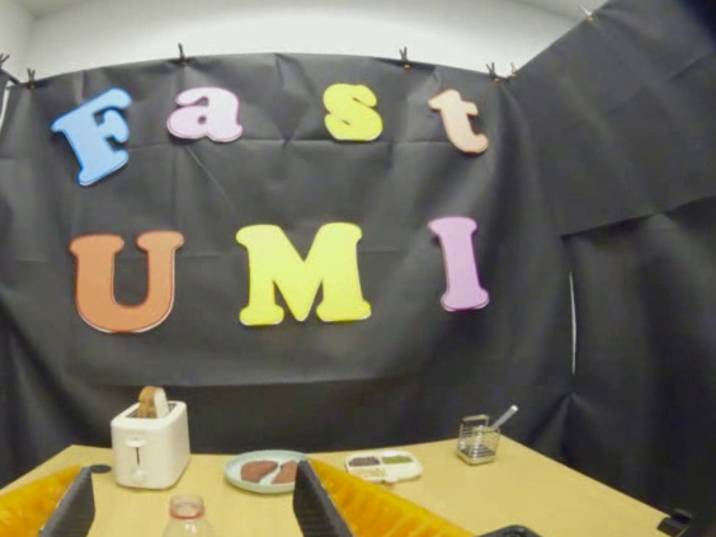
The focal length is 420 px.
I need the actual distance from the toaster at (x=150, y=444) to the plate at (x=264, y=469), not the on-screen one. [millimeters] 237 mm
Please give distance of pixel (x=536, y=372) from pixel (x=354, y=264). [millimeters] 720 mm
Can you tell how far the toaster at (x=150, y=444) is from the camera in millimeters? 614 mm
How far is the plate at (x=264, y=469) from me, looking through this camera in millimeters? 720 mm
dist pixel (x=364, y=199) to pixel (x=290, y=240) in millimeters? 284 mm
